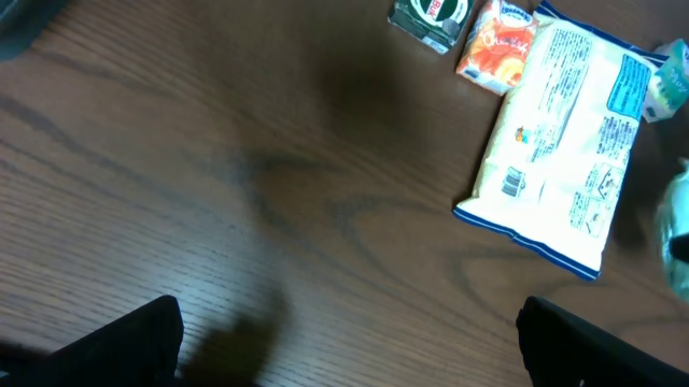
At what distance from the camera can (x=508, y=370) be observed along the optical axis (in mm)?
320

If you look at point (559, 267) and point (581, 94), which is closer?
point (581, 94)

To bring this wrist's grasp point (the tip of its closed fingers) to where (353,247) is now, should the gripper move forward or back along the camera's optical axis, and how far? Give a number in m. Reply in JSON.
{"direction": "forward", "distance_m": 0.199}

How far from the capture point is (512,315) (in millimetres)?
324

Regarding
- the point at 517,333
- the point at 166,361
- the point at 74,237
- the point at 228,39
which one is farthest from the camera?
the point at 517,333

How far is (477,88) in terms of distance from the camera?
1.079 feet

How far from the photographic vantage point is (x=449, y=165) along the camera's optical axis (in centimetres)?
31.9

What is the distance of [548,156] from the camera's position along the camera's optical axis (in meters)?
0.30

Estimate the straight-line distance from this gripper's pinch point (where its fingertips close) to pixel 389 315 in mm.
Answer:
218

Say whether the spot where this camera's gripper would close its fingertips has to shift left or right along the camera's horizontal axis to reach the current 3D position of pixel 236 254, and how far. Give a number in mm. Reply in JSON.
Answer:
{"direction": "left", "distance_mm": 86}

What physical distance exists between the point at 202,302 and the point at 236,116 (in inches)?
5.80

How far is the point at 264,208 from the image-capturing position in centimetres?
28.0

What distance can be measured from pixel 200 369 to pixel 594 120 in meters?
0.38

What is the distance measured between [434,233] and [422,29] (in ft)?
0.59

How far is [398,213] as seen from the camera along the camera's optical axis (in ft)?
1.00

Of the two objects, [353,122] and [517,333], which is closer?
[353,122]

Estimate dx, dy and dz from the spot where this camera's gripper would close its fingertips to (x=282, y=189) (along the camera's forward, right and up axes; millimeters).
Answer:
(189, -51, 37)

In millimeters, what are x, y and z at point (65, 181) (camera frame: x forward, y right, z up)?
(250, -204, 9)

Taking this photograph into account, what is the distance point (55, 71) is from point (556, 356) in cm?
33.8

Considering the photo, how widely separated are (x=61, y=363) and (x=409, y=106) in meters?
0.29

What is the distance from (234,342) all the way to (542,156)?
11.67 inches

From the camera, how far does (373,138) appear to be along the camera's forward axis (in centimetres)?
30.4

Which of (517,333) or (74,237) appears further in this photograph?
(517,333)

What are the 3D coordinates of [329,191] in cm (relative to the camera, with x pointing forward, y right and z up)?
(29.3, -1.4, 0.2)

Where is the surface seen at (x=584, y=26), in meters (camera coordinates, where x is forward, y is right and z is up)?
(0.320, 0.220, 0.156)

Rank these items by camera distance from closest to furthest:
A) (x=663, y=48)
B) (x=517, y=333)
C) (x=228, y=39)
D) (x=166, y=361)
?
(x=166, y=361) < (x=228, y=39) < (x=517, y=333) < (x=663, y=48)

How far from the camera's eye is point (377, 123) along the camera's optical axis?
12.02 inches
